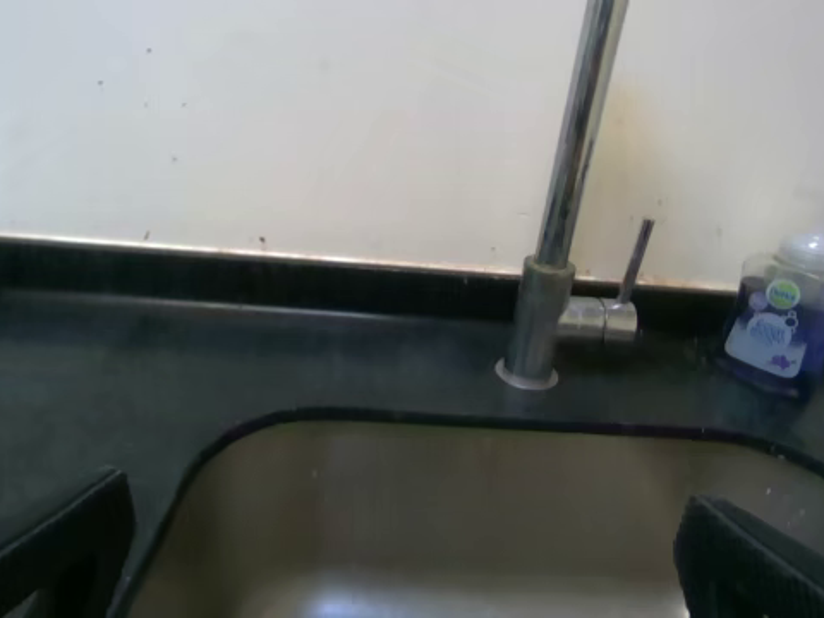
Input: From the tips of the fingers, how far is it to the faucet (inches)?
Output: 12.6
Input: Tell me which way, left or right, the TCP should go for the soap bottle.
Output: right
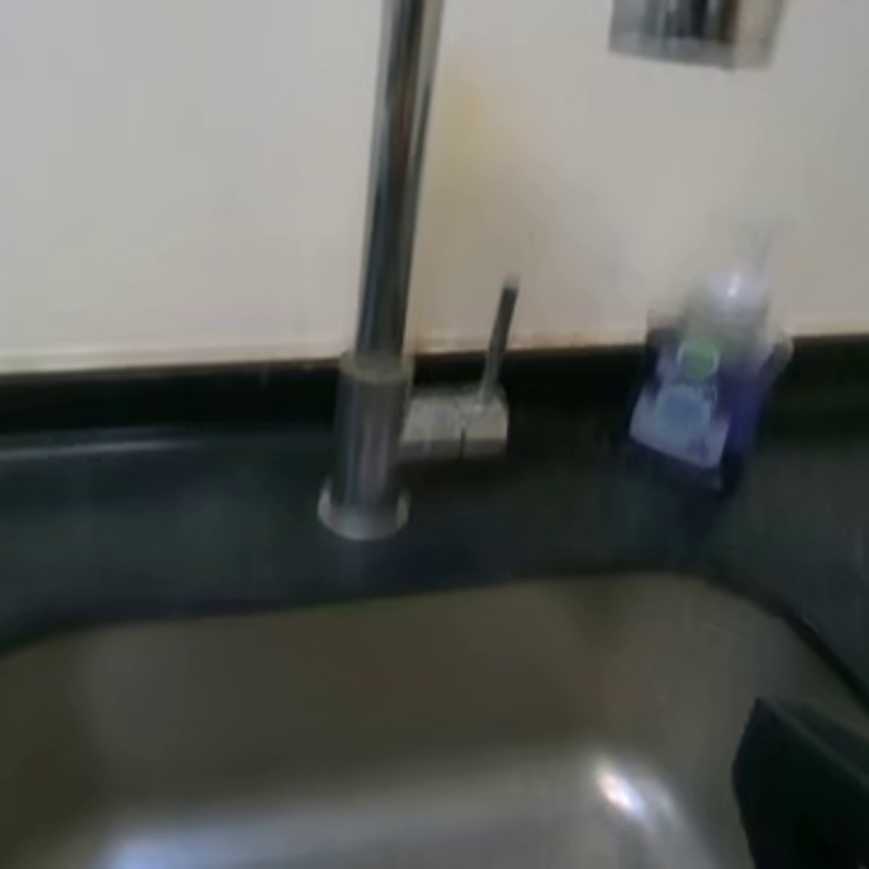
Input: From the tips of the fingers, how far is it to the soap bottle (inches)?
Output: 15.8
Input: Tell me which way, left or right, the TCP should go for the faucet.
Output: right
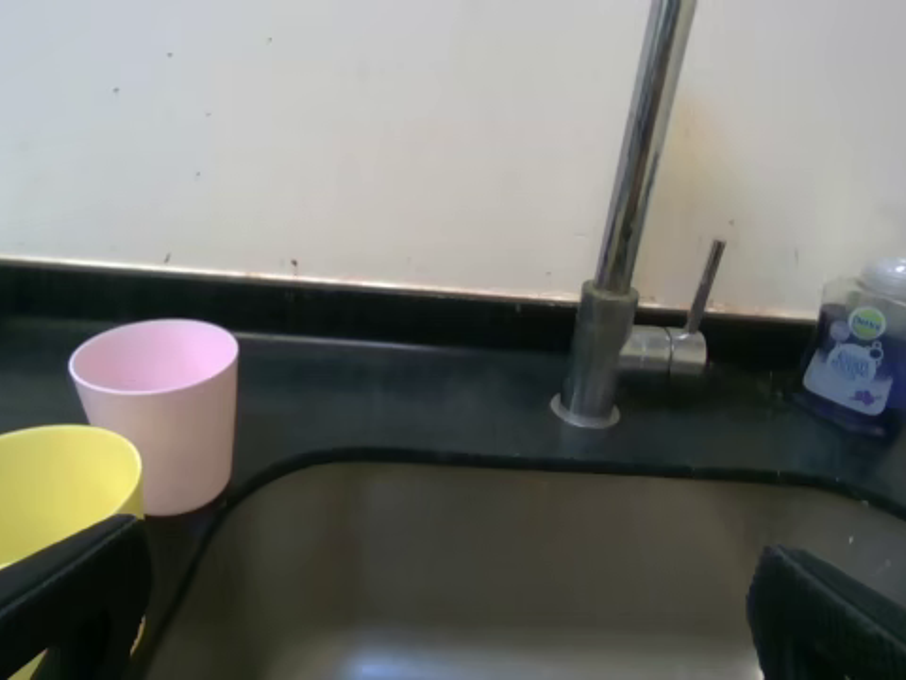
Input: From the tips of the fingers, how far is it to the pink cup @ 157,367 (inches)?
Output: 11.4
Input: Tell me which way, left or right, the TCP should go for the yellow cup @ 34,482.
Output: left
